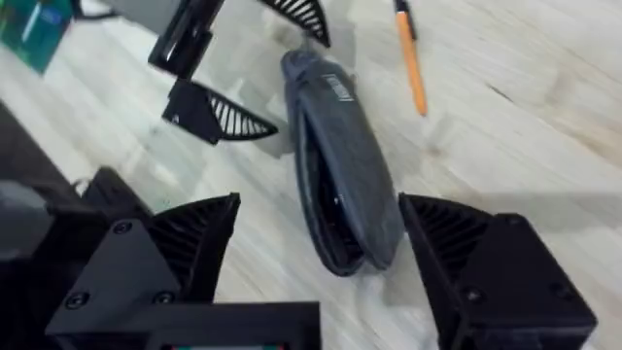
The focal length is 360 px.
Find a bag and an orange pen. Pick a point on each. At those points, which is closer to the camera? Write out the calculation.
Bag: at (342, 165), depth ≈ 31.3 cm
Orange pen: at (410, 58), depth ≈ 37.8 cm
Comparison: 31.3 < 37.8
Closer: bag
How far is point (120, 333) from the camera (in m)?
0.11
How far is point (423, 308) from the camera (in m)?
0.36
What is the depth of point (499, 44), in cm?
35.7
